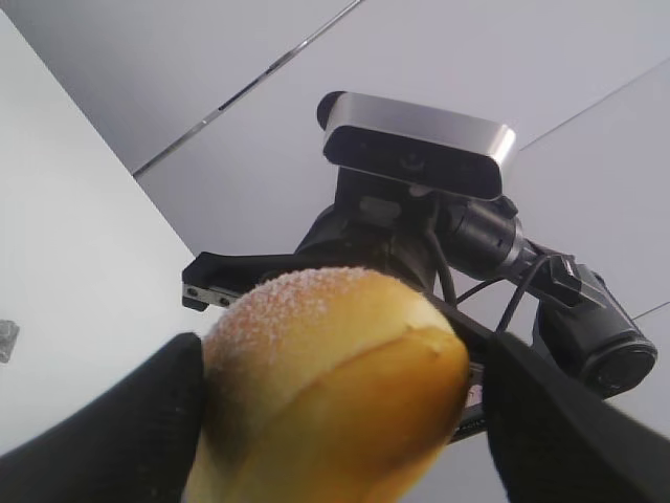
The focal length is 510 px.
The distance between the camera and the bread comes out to 0.10m.
